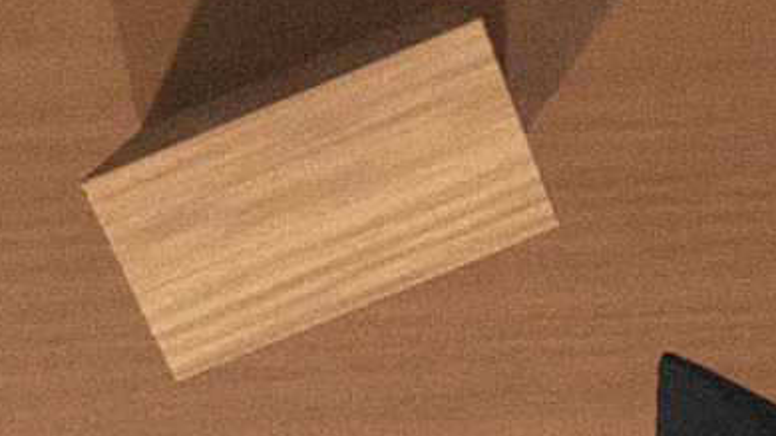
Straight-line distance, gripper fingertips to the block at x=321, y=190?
Something like 4.7 in.
